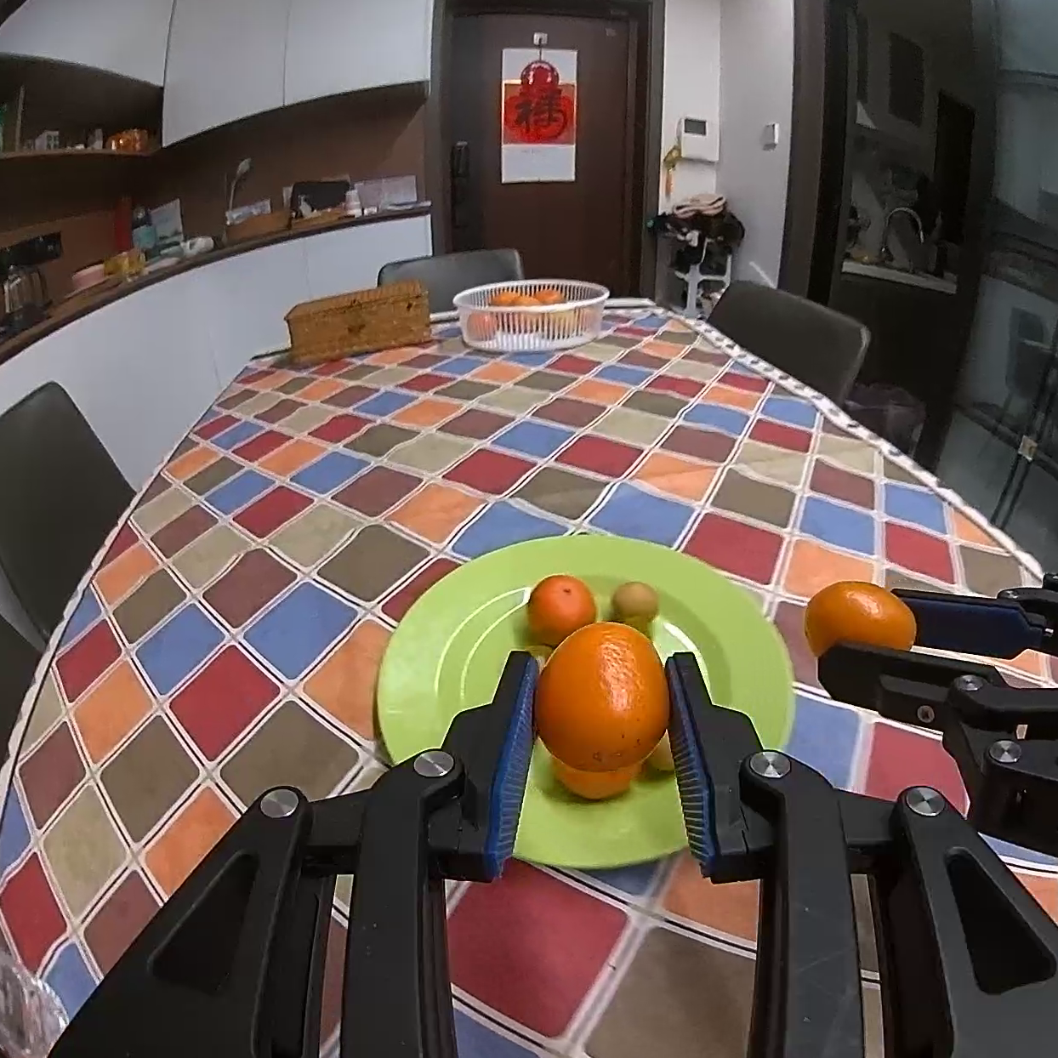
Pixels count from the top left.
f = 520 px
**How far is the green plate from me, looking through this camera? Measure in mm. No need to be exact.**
approximately 279 millimeters

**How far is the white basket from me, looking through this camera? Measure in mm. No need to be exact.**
approximately 786 millimeters

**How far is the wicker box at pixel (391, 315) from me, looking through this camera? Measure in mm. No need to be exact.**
approximately 778 millimeters

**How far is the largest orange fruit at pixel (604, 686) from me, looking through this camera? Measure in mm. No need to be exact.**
approximately 102 millimeters

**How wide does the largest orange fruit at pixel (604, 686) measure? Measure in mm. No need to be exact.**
approximately 28 millimeters

